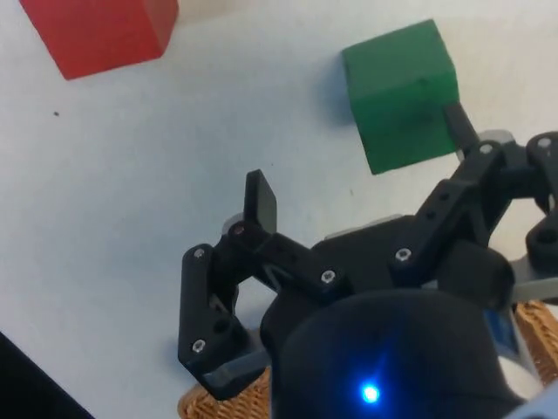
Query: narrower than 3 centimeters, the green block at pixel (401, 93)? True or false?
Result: false
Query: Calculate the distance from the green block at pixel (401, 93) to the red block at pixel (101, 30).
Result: About 13.4 centimeters, straight-line.
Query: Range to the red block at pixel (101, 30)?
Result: About 22.5 centimeters.
